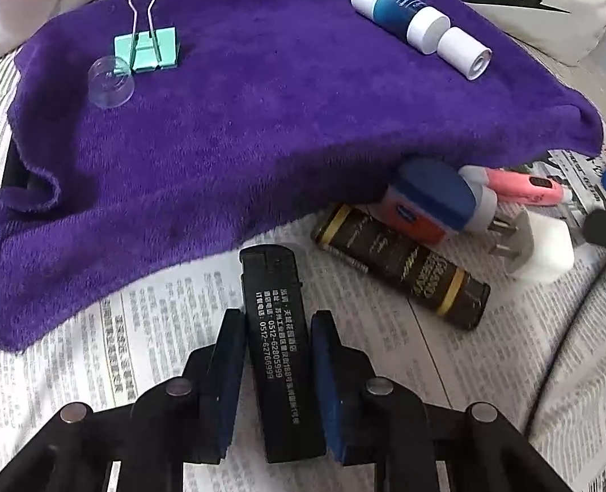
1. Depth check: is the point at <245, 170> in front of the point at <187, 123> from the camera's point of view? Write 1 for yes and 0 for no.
1
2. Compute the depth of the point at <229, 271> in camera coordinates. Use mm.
136 mm.
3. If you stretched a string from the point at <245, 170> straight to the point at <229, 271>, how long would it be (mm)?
43 mm.
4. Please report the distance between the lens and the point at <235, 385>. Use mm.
92 mm.
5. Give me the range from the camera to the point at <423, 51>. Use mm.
211 mm.
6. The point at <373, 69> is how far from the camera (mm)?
200 mm.
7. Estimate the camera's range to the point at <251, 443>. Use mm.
106 mm.
